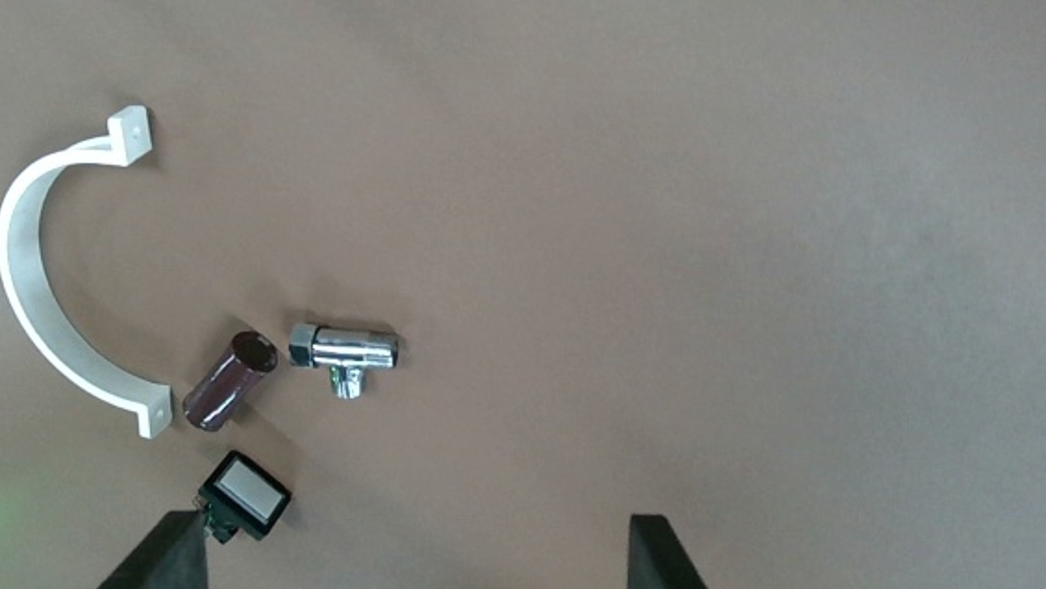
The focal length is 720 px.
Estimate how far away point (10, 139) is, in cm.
40.0
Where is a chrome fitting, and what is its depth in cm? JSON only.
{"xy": [345, 350], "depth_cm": 38.7}
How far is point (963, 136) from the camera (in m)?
0.304
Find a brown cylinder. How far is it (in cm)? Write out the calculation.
Pixel: (228, 380)
Opposite edges: (191, 421), (267, 339)
Apparent size = sqrt((267 - 191)^2 + (421 - 339)^2) = 112 px
Physical size: about 6.6 cm
Depth = focal length * physical size / apparent size = 720 * 6.6 / 112 = 42.4 cm
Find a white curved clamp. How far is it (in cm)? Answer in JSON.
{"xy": [26, 271], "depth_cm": 42.0}
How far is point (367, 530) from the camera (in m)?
0.461
